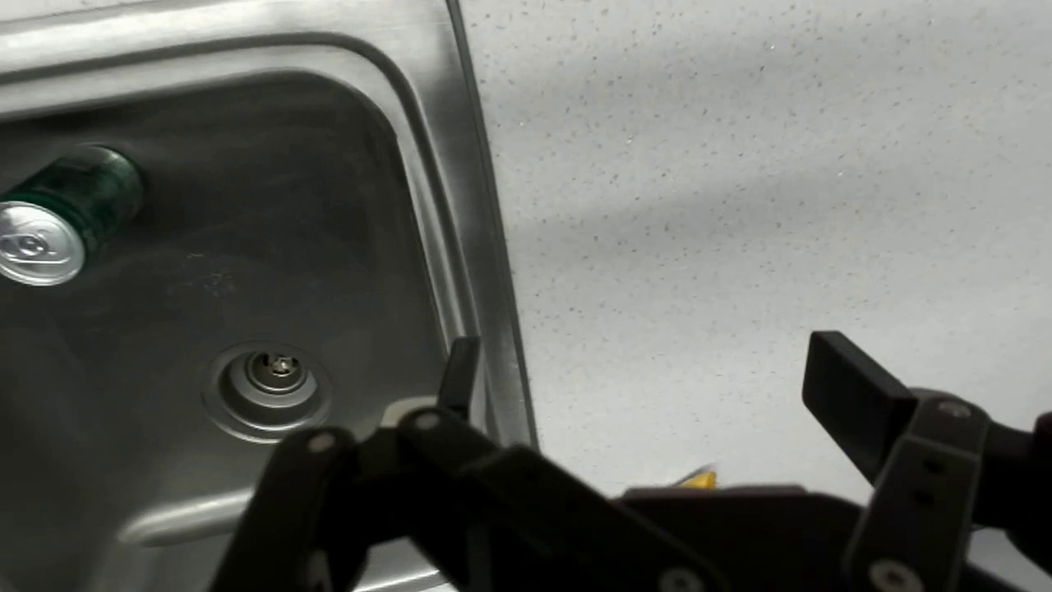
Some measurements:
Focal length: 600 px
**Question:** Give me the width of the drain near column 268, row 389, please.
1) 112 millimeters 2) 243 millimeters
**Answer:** 1

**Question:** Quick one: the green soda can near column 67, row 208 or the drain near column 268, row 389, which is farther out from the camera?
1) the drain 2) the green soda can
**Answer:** 1

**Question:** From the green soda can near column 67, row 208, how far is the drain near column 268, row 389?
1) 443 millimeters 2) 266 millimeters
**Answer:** 2

